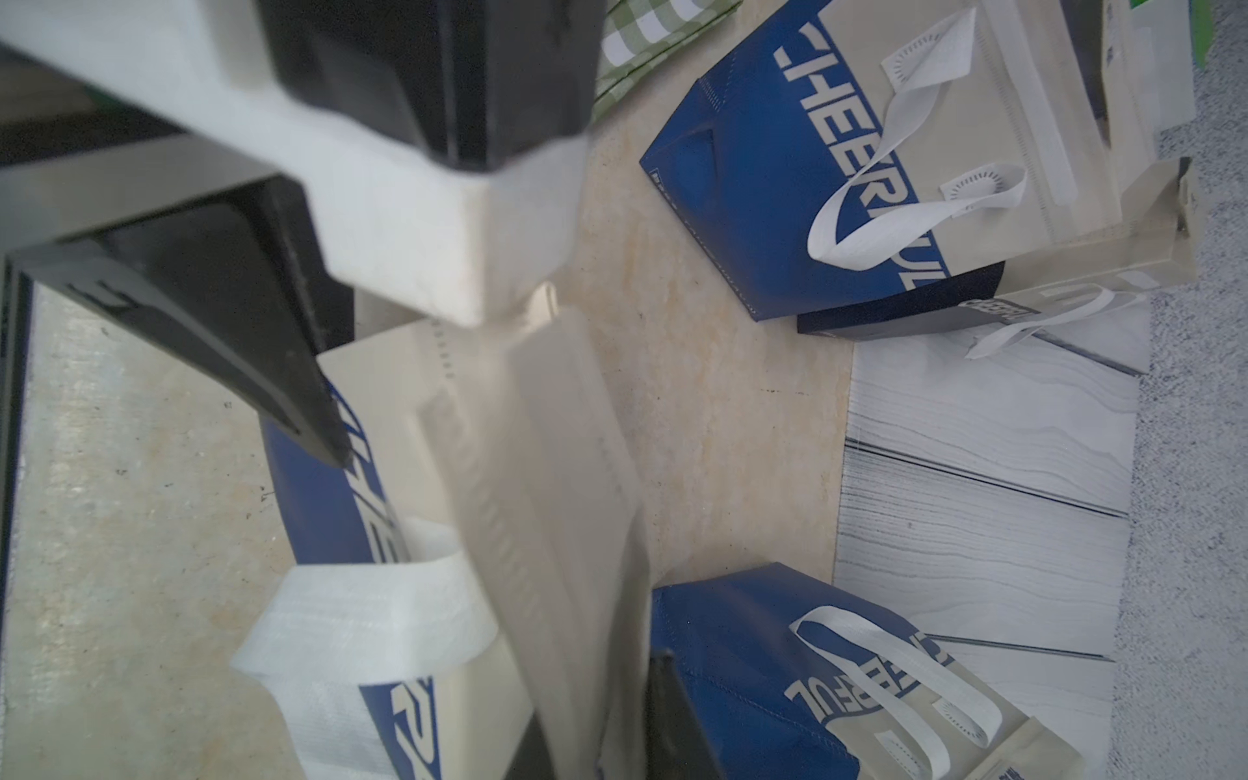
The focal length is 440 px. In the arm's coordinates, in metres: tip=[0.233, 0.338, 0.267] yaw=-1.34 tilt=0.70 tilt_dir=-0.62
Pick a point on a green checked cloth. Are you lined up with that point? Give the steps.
Green checked cloth: at (652, 28)
Spot straight below the gripper: (618, 664)
Error right in the picture ≈ 0.168 m
Error up in the picture ≈ 0.343 m
Picture right, in the arm's axes = (cos(yaw), sin(yaw)) = (cos(-1.34), sin(-1.34)) = (0.229, -0.973)
Picture up, in the arm's axes = (-sin(yaw), cos(yaw)) = (0.973, 0.229)
Move = error right · picture right + error up · picture up = 0.168 · (0.229, -0.973) + 0.343 · (0.973, 0.229) = (0.372, -0.085) m
Goal = tip + move = (0.233, 0.338) + (0.372, -0.085) = (0.605, 0.253) m
Distance to move = √(0.372² + (-0.085)²) = 0.382 m
Lined up (within 0.02 m)? 0.382 ≥ 0.02, so no
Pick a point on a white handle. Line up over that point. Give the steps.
White handle: at (933, 60)
Spot straight below the gripper: (618, 664)
Error right in the picture ≈ 0.198 m
Error up in the picture ≈ 0.212 m
Picture right, in the arm's axes = (cos(yaw), sin(yaw)) = (cos(-1.34), sin(-1.34)) = (0.229, -0.973)
Picture up, in the arm's axes = (-sin(yaw), cos(yaw)) = (0.973, 0.229)
Move = error right · picture right + error up · picture up = 0.198 · (0.229, -0.973) + 0.212 · (0.973, 0.229) = (0.252, -0.144) m
Goal = tip + move = (0.233, 0.338) + (0.252, -0.144) = (0.485, 0.194) m
Distance to move = √(0.252² + (-0.144)²) = 0.290 m
Lined up already (within 0.02 m)? 0.290 ≥ 0.02, so no
